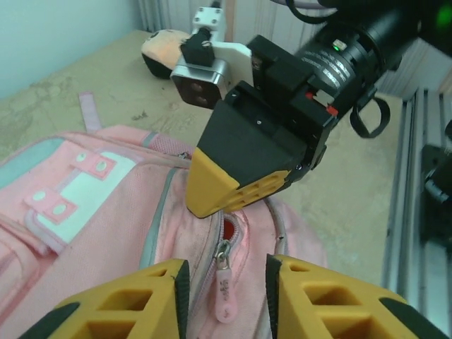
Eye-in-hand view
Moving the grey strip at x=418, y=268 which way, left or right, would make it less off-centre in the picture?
Left
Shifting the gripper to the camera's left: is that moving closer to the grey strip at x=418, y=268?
No
